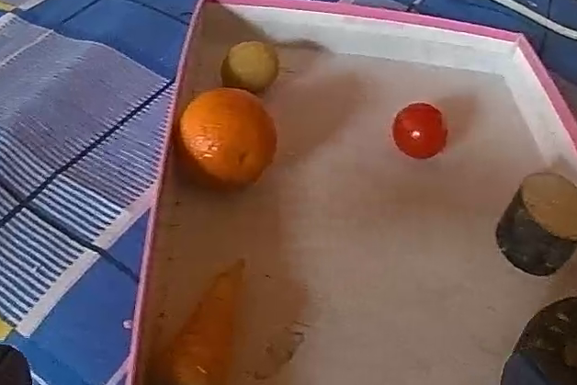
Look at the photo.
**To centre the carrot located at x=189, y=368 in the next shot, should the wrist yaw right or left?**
Left

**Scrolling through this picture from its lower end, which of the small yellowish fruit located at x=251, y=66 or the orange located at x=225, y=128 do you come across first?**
The orange

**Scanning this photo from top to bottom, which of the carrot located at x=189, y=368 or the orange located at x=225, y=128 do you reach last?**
The carrot

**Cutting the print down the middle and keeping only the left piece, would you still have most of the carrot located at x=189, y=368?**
Yes

